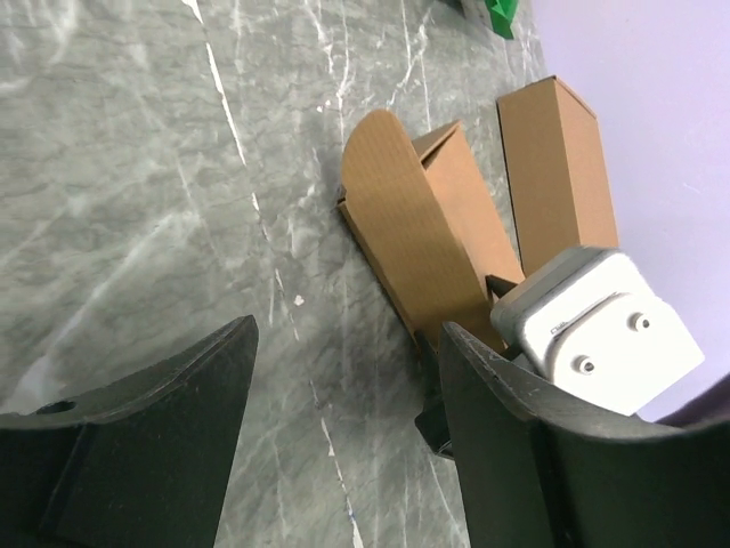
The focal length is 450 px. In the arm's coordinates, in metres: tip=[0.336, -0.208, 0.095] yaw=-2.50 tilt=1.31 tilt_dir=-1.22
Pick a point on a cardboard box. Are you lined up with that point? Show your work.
Cardboard box: at (551, 137)
Spot straight below the gripper: (216, 350)
Gap right in the image ≈ 0.313 m
Gap up in the image ≈ 0.248 m
Image right, in the arm's axes = (cos(yaw), sin(yaw)) = (cos(-2.50), sin(-2.50)) = (-0.801, -0.598)
Image up, in the arm's axes = (-sin(yaw), cos(yaw)) = (0.598, -0.801)
Move = gap right × image right + gap up × image up = 0.313 × (-0.801, -0.598) + 0.248 × (0.598, -0.801) = (-0.102, -0.386) m
New position = tip + move = (0.336, -0.208) + (-0.102, -0.386) = (0.234, -0.594) m
Distance to move = √((-0.102)² + (-0.386)²) = 0.399 m
Lined up (within 0.02 m)? 0.399 ≥ 0.02, so no
